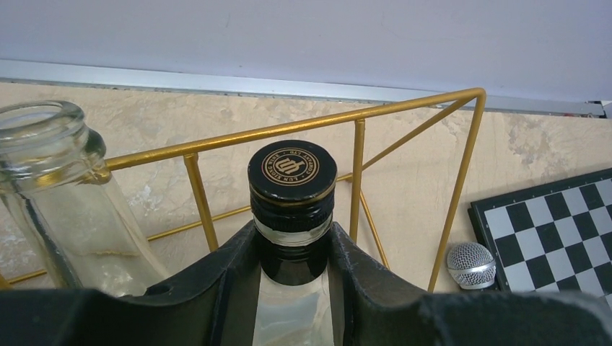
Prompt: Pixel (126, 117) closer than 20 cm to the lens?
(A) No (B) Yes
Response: A

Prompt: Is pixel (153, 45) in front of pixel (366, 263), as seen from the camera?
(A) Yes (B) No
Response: B

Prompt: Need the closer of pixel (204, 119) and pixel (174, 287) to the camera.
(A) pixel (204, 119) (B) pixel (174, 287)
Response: B

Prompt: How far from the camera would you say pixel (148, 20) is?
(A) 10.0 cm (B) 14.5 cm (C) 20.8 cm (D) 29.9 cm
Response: D

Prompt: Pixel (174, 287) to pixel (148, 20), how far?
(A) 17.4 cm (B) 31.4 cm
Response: B

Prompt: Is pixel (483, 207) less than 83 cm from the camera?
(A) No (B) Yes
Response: B

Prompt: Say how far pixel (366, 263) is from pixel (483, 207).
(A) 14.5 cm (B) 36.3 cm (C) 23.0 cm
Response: B

